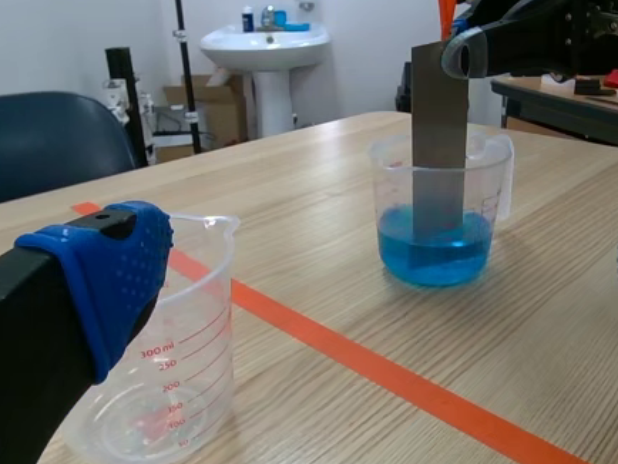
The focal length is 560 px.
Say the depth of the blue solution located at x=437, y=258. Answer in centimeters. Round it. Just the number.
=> 36
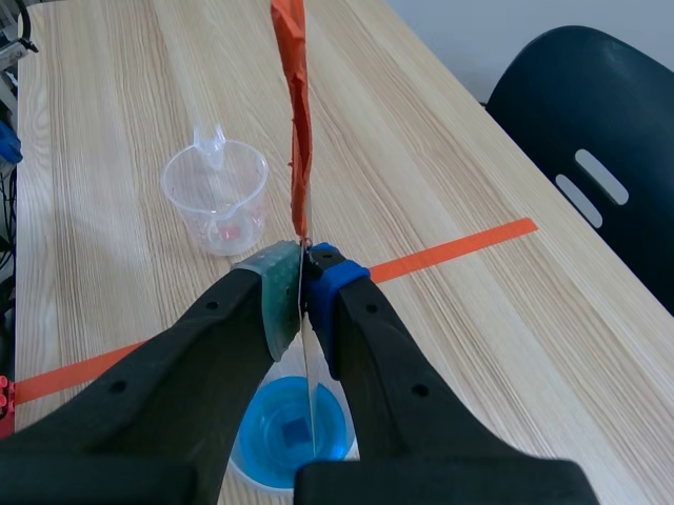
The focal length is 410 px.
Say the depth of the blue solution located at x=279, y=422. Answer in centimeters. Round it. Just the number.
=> 33
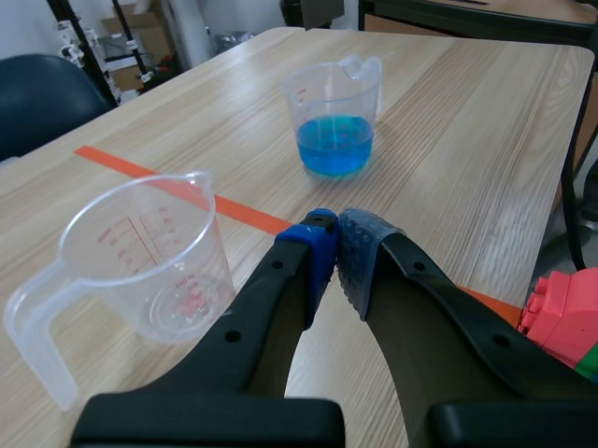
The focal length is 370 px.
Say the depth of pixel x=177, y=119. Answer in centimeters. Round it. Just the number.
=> 52
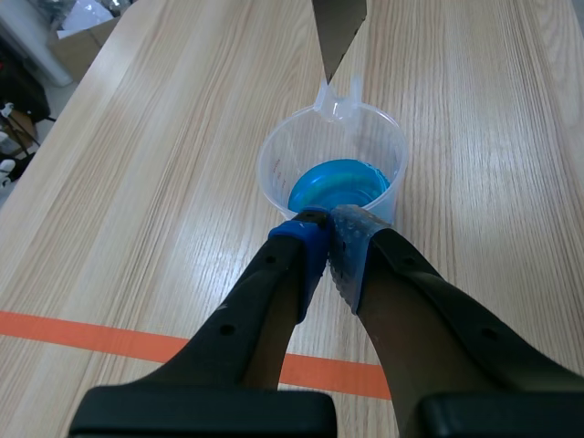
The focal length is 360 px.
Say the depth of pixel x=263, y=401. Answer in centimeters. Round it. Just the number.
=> 5
